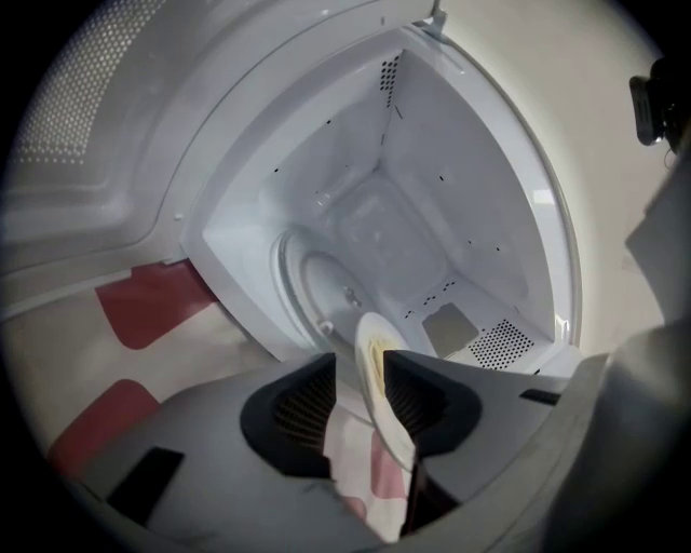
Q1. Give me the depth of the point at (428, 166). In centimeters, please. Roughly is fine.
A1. 17 centimeters

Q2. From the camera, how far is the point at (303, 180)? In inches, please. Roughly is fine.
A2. 7 inches

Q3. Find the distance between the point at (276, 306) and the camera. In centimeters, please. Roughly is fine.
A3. 11 centimeters

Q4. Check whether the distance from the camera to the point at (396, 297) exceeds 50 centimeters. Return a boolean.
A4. false

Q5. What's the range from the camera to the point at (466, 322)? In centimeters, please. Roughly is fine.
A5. 22 centimeters

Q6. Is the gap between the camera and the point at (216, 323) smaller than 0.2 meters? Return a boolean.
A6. true

